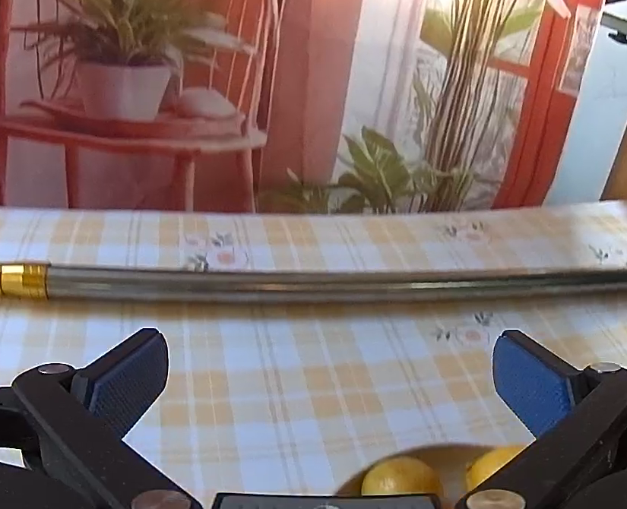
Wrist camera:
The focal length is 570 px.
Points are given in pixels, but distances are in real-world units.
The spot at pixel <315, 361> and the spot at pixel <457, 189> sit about 0.570 m from each other.
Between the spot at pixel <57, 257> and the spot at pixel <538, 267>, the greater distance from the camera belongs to the spot at pixel <538, 267>.
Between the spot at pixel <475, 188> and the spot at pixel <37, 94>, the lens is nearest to the spot at pixel <37, 94>.
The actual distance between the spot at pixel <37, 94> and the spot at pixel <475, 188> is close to 0.707 m.
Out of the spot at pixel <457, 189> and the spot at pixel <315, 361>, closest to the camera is the spot at pixel <315, 361>.
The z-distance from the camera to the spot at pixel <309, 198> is 0.913 m.
